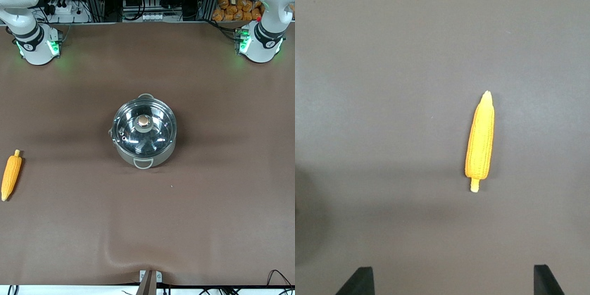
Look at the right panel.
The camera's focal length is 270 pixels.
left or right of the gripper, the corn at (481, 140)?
right
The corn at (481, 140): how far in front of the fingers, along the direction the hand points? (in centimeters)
39.2 centimeters
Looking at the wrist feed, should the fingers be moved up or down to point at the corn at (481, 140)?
up
